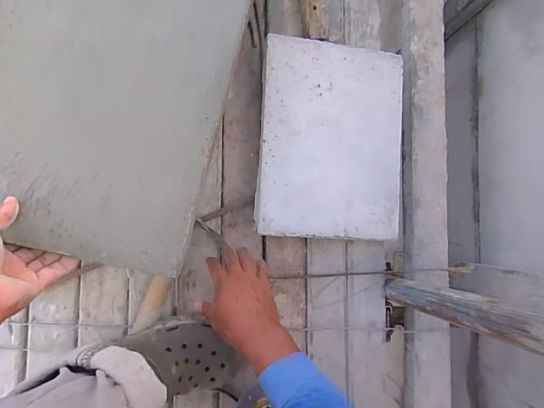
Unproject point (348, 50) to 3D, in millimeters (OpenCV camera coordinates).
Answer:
(141, -281, 650)

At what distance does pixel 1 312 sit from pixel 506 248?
98.1 cm

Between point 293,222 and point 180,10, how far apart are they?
374mm

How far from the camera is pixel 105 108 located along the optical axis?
48.1cm

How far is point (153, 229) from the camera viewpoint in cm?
44.5

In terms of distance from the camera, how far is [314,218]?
2.017ft

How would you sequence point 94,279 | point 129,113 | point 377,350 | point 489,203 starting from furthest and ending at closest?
point 489,203, point 377,350, point 94,279, point 129,113

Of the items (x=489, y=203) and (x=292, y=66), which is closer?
(x=292, y=66)

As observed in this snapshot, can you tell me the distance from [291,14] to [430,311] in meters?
0.595

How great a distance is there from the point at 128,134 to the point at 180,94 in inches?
3.59

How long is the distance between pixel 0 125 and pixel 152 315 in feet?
1.194

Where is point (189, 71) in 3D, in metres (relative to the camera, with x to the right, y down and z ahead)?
(-0.120, -0.192, 0.513)

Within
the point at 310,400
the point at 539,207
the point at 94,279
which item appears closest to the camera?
the point at 310,400

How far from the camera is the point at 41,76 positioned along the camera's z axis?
1.585ft

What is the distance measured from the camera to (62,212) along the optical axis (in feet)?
1.427

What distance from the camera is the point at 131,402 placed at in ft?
0.934

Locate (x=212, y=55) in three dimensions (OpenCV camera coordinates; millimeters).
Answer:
(-88, -217, 520)

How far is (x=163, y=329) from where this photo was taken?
1.928 feet

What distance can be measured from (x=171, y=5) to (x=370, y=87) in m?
0.366

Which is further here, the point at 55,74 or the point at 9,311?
the point at 55,74

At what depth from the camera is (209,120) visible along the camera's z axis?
48.6cm

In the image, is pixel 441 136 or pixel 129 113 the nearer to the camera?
pixel 129 113

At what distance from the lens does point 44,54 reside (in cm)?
49.2
